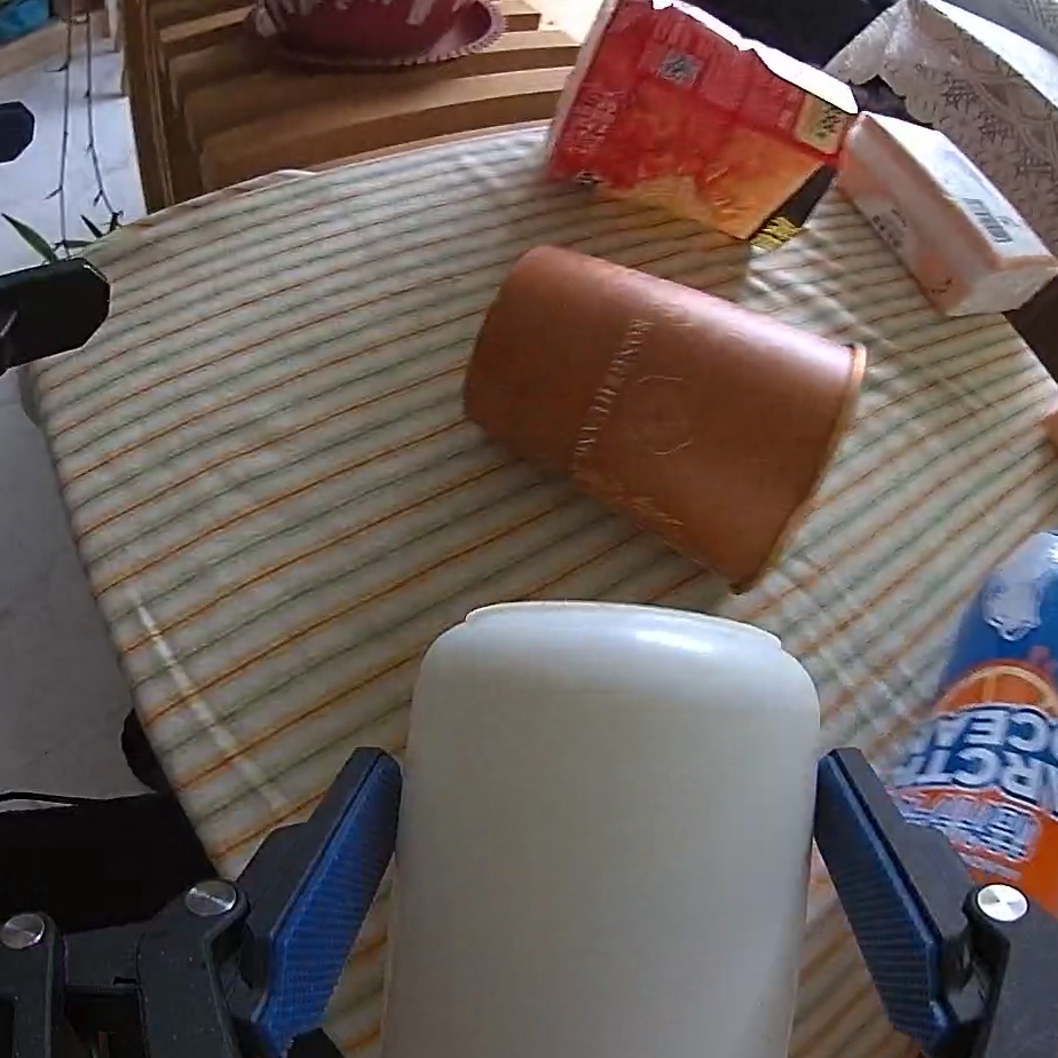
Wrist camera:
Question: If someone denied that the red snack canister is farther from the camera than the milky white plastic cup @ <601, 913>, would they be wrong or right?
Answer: Wrong.

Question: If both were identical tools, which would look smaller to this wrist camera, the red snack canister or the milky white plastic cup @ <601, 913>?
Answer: The red snack canister.

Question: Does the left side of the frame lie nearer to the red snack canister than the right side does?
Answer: No.

